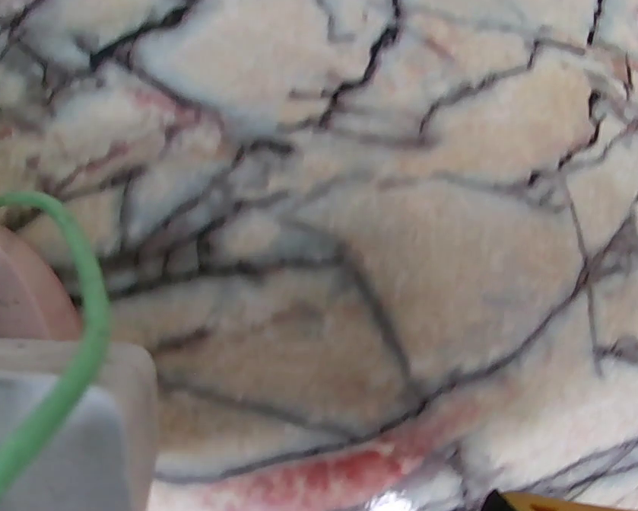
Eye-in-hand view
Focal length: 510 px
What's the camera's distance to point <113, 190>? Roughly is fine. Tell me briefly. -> Maybe 14 centimetres.
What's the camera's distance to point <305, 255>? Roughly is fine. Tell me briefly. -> Maybe 15 centimetres.
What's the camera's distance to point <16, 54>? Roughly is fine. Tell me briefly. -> Maybe 14 centimetres.
